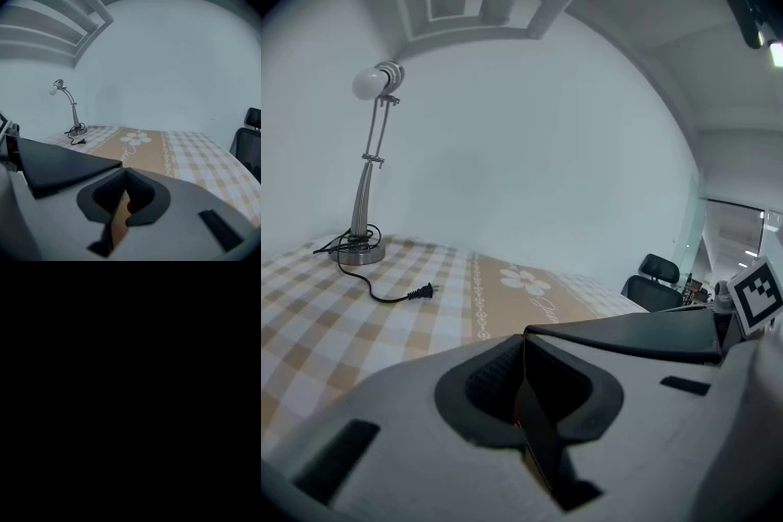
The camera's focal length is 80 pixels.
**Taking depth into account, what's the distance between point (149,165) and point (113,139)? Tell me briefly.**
About 26.4 cm, straight-line.

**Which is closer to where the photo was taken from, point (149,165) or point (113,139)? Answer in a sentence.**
It looks like point (149,165) is nearer.

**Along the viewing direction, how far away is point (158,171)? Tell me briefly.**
Approximately 20.8 cm.

